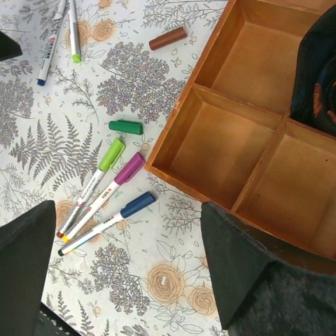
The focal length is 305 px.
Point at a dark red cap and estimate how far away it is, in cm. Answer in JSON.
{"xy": [168, 37], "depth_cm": 33.1}
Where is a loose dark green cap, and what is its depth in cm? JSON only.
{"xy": [124, 127], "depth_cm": 34.4}
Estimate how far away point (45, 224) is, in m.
0.129
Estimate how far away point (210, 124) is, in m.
0.305
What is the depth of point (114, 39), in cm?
37.4
